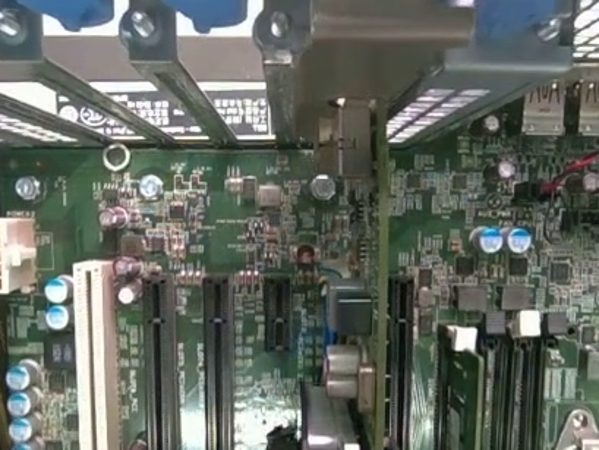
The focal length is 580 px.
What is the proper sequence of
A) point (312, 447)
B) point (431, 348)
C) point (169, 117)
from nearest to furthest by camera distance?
point (312, 447), point (169, 117), point (431, 348)

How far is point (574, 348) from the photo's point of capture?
7.91 inches

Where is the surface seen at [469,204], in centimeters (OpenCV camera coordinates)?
(5.8, -0.7, 19.9)

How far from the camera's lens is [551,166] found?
0.199 meters

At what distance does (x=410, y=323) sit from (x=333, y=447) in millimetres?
83

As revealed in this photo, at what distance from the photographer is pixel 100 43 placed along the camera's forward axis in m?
0.092

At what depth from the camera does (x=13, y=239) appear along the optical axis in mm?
180

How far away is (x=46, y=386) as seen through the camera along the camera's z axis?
19.6 centimetres

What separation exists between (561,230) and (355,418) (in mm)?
116

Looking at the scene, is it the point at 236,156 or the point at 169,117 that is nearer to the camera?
the point at 169,117

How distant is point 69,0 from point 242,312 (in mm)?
134

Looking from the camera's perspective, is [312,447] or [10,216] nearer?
[312,447]

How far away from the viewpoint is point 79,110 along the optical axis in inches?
5.36

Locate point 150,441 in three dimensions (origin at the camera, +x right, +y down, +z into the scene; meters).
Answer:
(-0.052, 0.076, 0.196)

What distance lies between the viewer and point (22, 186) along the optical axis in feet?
0.637

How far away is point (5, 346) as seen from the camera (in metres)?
0.195

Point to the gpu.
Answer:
[378, 353]

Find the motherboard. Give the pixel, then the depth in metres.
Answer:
(230, 208), 0.198 metres

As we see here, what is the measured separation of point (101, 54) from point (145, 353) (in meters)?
0.123
